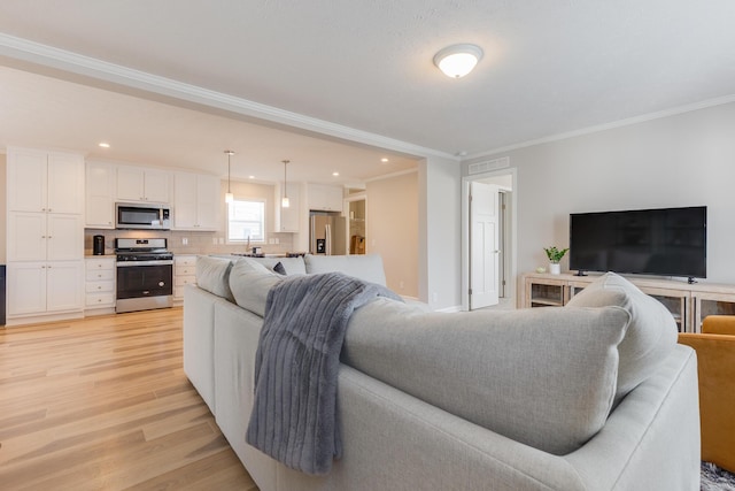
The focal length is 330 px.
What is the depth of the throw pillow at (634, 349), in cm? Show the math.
Edge pixels: (588, 285), (652, 373)
Actual span ≈ 23.0 cm
Span in pixels = sqrt((652 - 588)^2 + (373 - 285)^2) = 109 px
Depth = focal length * actual span / span in pixels = 330 * 23.0 / 109 = 69.6 cm
